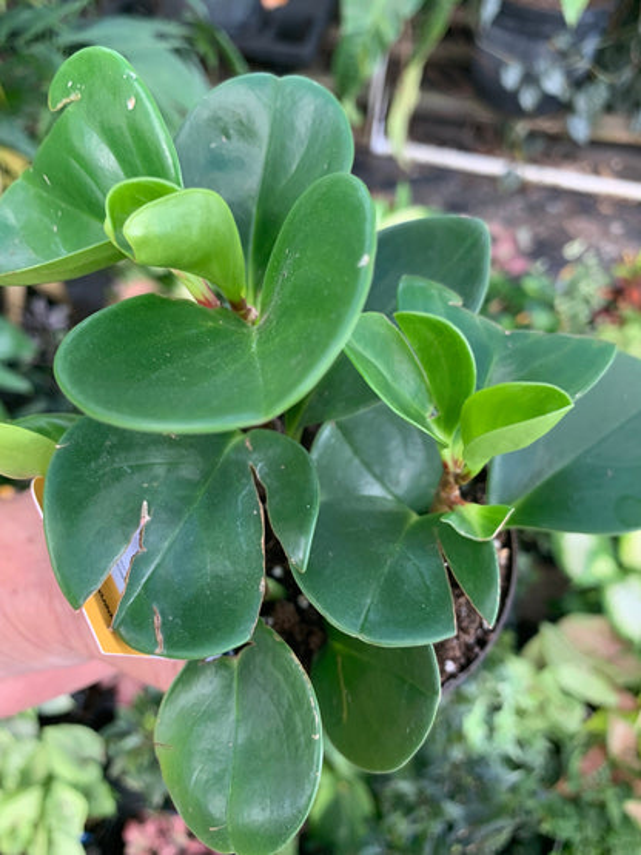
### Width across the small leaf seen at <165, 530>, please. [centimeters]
6.0 centimeters

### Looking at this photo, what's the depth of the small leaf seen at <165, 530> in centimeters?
About 30.5 centimeters from the camera.

